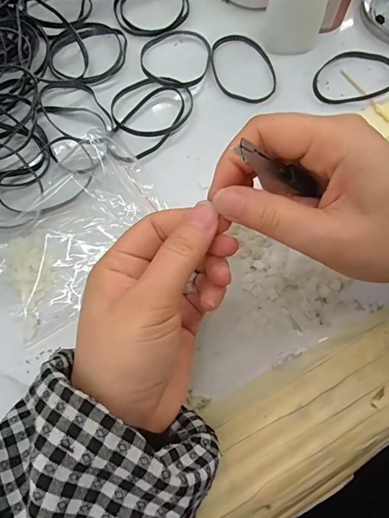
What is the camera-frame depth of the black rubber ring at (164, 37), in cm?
31.1
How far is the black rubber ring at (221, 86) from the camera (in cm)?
31.1
